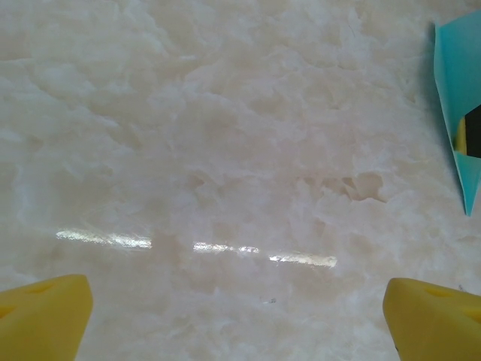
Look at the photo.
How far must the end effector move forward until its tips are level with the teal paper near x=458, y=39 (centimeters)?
~25 centimeters
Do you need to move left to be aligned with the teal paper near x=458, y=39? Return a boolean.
False
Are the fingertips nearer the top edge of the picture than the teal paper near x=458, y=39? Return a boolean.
False
